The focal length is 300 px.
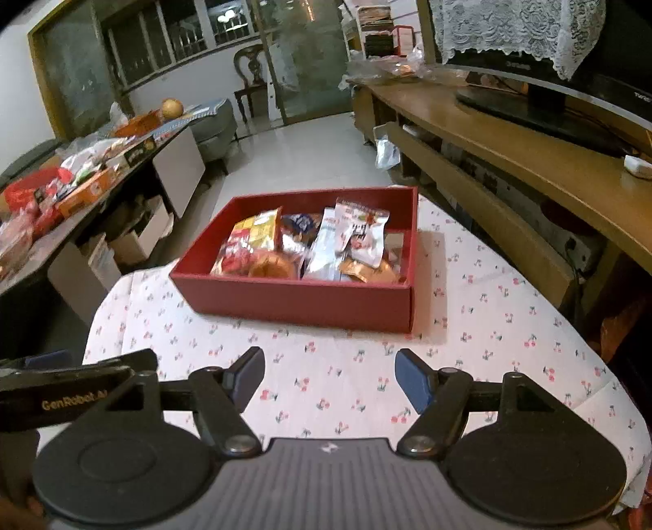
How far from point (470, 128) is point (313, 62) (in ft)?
8.204

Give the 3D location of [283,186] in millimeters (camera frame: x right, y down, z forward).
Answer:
(-219, -465, 1383)

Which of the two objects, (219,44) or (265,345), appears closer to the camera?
(265,345)

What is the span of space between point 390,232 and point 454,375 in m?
0.369

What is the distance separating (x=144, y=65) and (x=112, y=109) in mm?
2582

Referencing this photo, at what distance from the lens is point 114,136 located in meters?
1.325

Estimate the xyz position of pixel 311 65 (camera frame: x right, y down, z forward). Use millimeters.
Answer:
(-155, -1967, 2217)

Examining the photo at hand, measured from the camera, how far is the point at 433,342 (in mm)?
300

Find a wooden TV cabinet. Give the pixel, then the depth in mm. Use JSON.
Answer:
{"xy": [530, 147], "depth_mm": 345}

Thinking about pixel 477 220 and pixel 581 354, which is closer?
pixel 581 354

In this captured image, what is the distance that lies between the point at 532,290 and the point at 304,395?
298 mm

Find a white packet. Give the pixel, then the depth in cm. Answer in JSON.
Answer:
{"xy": [363, 232], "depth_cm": 35.1}

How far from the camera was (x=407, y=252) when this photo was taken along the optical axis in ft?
1.318

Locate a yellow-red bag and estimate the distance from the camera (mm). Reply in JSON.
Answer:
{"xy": [253, 241], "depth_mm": 362}

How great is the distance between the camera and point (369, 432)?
0.245 metres

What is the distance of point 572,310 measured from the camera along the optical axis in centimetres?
27.8

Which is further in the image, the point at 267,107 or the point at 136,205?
the point at 267,107

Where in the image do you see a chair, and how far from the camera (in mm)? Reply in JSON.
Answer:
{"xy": [251, 78], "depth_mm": 3045}

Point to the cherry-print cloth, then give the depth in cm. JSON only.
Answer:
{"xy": [489, 326], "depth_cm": 29.8}

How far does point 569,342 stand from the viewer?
0.255 m

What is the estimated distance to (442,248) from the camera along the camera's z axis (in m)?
0.402

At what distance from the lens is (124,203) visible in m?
0.869

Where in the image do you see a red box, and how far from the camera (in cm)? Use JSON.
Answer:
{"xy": [302, 302], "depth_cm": 31.5}
